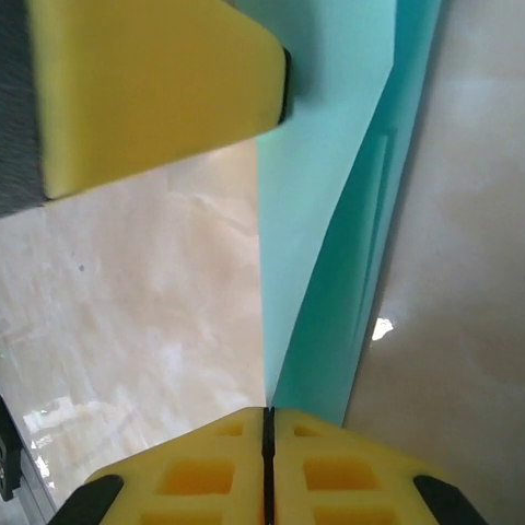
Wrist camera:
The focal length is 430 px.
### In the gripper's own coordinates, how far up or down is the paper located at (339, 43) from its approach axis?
75 mm up

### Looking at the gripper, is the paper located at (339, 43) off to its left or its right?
right

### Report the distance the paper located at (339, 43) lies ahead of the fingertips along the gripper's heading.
16 mm

